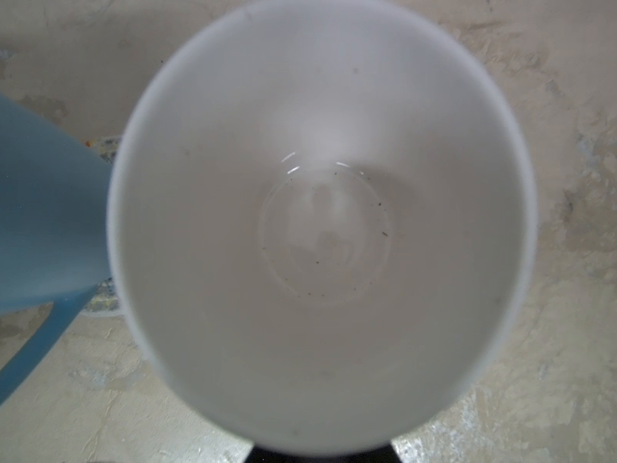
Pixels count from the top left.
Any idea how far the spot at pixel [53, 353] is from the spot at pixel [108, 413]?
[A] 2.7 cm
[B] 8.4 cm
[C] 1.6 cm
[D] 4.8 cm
D
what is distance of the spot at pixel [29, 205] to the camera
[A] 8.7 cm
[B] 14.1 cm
A
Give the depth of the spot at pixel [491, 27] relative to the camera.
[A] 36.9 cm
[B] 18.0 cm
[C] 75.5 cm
B
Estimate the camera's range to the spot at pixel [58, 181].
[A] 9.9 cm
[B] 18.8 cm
A
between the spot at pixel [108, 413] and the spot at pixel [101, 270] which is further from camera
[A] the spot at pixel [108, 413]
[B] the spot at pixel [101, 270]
A
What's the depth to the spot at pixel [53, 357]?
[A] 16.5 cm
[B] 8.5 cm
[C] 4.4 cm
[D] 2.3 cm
A
